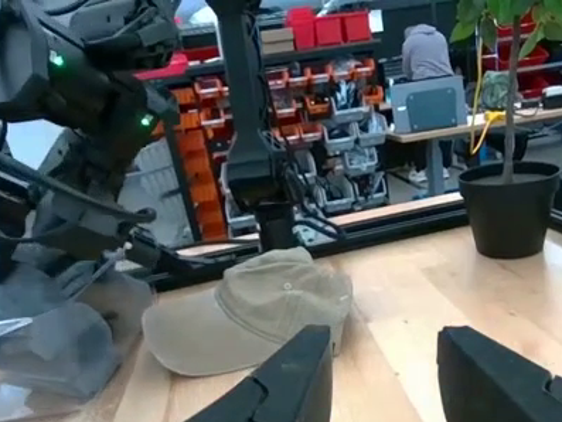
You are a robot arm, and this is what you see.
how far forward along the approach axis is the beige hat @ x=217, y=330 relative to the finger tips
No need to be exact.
11 inches from the fingertips.
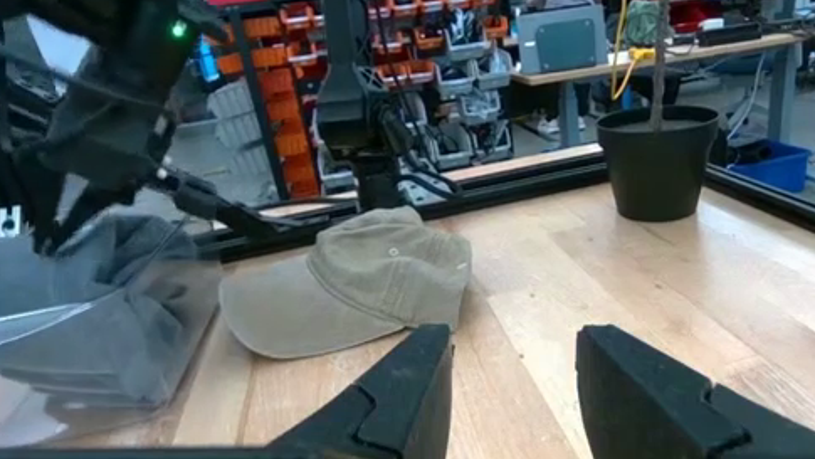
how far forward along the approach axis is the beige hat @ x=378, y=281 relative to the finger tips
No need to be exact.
12 inches from the fingertips.
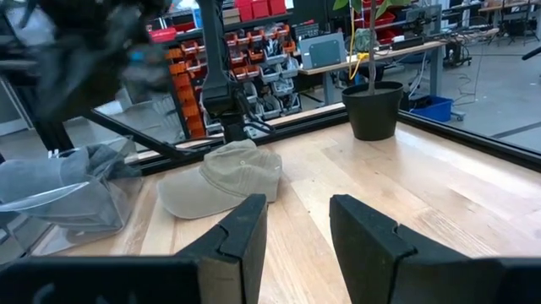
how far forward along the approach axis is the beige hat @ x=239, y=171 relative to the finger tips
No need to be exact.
12 inches from the fingertips.
